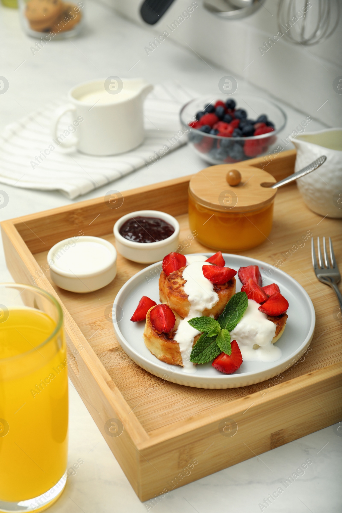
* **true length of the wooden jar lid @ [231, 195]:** 0.10 m
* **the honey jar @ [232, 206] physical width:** 0.10 m
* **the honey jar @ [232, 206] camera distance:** 0.88 m
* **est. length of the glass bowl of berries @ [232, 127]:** 0.14 m
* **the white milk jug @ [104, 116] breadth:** 0.15 m
